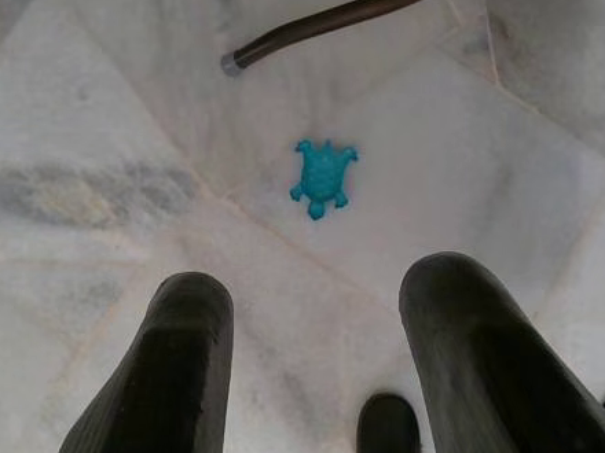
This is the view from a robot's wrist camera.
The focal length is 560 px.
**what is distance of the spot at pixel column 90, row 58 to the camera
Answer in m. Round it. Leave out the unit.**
0.70

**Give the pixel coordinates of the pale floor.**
column 15, row 102

